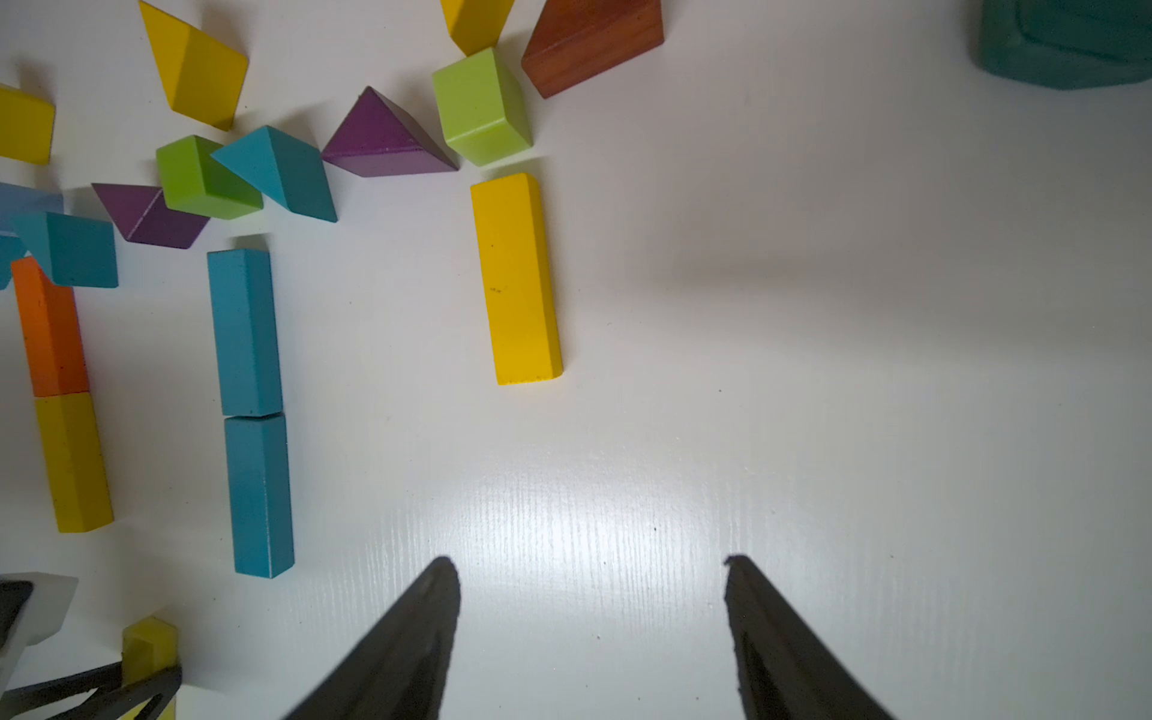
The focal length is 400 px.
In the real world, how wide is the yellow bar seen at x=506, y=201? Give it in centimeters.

3.2 cm

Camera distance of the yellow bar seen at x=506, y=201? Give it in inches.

7.4 in

